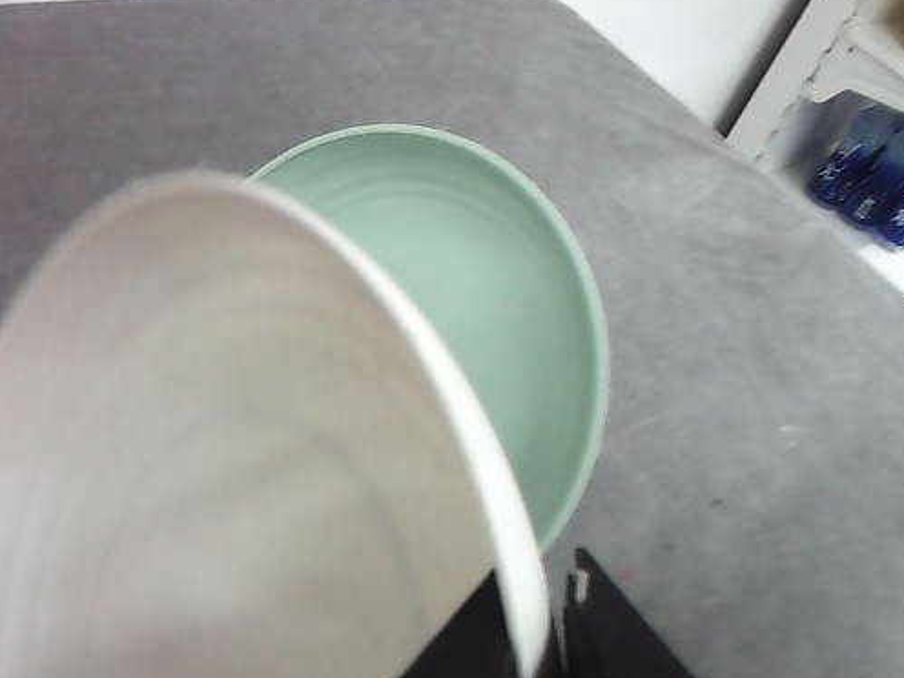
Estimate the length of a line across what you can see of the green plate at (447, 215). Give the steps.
Real size ~ 15.8 cm
Edge pixels: (353, 128), (599, 441)
Size in the image = sqrt((599 - 353)**2 + (441 - 128)**2) = 398 px
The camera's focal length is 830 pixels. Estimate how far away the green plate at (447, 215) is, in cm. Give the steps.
Distance = focal length * real size / size in the image = 830 * 15.8 / 398 = 32.9 cm
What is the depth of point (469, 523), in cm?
15.2
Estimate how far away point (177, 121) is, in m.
0.533
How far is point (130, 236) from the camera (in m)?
0.178
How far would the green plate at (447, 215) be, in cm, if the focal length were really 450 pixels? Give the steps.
Distance = focal length * real size / size in the image = 450 * 15.8 / 398 = 17.9 cm
